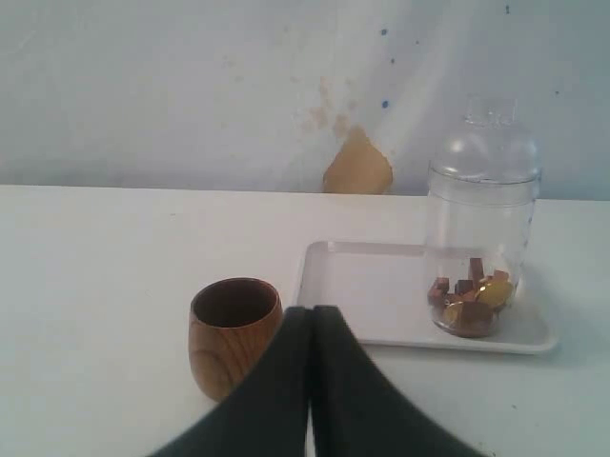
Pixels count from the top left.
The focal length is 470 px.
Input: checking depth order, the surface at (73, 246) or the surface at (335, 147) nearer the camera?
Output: The surface at (73, 246)
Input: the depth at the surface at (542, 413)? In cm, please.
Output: Roughly 34.9 cm
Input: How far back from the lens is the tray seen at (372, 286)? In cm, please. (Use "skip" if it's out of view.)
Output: Roughly 50.2 cm
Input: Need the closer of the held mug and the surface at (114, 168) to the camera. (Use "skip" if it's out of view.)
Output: skip
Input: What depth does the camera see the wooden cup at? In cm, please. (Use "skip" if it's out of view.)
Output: Roughly 31.7 cm
